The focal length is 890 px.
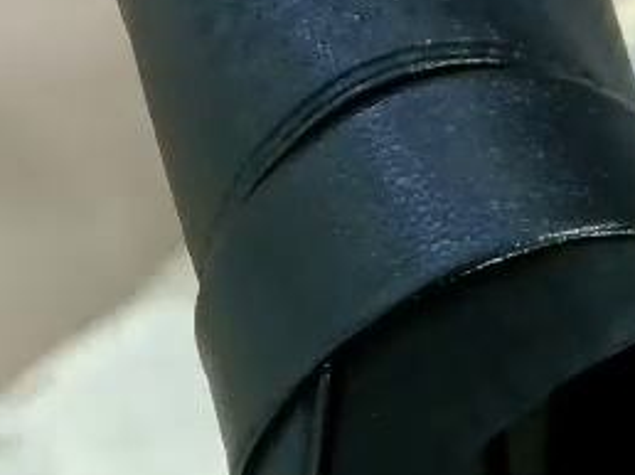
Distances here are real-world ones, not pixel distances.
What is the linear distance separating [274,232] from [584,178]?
0.113ft

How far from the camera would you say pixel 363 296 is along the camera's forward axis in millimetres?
89

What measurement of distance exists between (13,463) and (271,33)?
306 millimetres

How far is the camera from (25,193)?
36.3 cm

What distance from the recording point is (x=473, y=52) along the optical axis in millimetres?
100

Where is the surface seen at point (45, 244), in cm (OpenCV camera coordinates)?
(-11.5, 0.1, 36.6)

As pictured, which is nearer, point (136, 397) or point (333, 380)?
point (333, 380)

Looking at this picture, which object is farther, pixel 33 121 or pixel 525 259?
pixel 33 121

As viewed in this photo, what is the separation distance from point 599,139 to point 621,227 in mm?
12

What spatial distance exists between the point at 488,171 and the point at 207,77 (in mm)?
40

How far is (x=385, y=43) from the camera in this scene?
0.330 ft

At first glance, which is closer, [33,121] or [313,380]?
[313,380]

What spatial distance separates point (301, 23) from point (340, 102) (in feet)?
0.041

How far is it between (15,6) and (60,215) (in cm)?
9.1

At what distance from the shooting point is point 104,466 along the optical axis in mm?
343

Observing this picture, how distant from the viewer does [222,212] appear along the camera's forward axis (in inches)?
4.24

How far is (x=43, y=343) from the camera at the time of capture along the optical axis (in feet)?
1.221

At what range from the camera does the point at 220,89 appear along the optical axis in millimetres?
111

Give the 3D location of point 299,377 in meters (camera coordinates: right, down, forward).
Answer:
(-0.002, 0.014, 0.090)

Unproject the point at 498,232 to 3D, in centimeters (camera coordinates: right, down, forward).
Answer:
(1.8, -0.1, 8.8)

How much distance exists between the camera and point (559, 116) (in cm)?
9.7
